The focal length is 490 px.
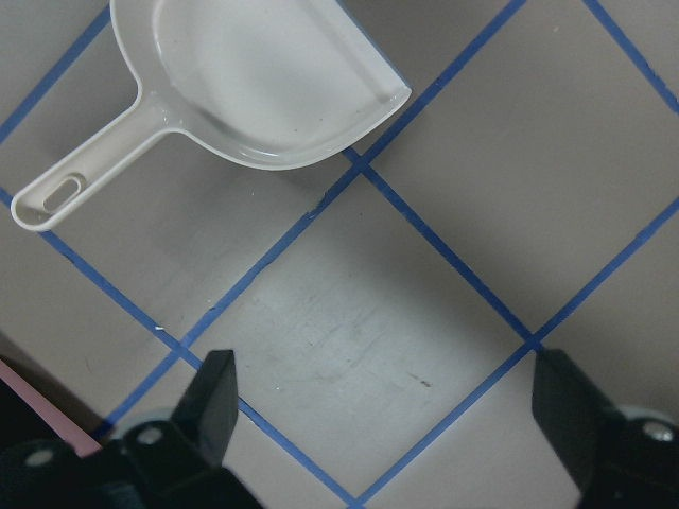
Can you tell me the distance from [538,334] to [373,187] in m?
0.21

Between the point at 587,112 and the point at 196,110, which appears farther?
the point at 587,112

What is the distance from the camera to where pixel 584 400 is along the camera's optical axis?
0.366 feet

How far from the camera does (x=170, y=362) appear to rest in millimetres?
449

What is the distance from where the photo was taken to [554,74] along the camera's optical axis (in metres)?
0.46

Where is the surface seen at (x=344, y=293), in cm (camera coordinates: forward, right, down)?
(45.6, 0.0, 3.7)

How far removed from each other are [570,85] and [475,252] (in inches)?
7.07

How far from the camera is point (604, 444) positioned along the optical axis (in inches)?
3.89

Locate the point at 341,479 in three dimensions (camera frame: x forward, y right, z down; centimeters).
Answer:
(46.5, -0.3, 21.5)

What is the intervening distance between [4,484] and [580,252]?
18.81 inches

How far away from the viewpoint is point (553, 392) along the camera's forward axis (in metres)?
0.13

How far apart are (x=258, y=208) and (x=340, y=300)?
0.371 feet

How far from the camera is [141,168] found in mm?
439

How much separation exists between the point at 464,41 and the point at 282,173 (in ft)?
0.68

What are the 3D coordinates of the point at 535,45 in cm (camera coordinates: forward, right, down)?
(45.4, 17.7, -19.3)

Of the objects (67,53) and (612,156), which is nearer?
(67,53)

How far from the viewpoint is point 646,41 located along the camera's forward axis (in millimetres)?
460

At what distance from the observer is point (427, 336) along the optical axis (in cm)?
46.3

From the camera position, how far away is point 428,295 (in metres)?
0.46

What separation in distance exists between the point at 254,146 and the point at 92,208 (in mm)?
155
